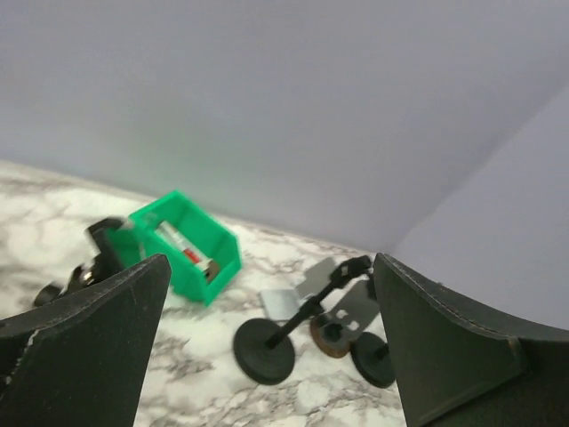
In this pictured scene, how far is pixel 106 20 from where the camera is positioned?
465 millimetres

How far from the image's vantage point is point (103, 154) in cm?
60.6

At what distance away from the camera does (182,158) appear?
0.649 m

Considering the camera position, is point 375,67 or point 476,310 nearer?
point 476,310

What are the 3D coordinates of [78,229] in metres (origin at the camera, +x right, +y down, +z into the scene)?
(-0.337, 0.019, 0.557)

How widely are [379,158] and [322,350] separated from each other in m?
0.415

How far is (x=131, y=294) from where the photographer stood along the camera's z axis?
0.363 feet

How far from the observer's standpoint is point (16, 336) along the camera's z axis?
0.065 meters

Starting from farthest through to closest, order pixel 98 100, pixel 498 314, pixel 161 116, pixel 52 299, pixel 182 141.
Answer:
pixel 182 141 > pixel 161 116 > pixel 98 100 > pixel 52 299 > pixel 498 314

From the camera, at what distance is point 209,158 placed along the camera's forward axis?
2.170 feet

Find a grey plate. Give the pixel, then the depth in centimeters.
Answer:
(345, 322), 63.4 centimeters

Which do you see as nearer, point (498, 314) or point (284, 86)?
point (498, 314)

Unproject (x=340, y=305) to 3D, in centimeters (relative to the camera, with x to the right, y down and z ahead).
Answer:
(9.8, 16.1, 64.1)

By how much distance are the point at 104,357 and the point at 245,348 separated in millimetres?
482

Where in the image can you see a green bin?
(182, 245)

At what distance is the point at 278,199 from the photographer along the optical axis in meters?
0.779

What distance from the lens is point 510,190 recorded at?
0.781m

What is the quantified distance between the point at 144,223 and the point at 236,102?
0.824 ft

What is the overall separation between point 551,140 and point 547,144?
11 millimetres
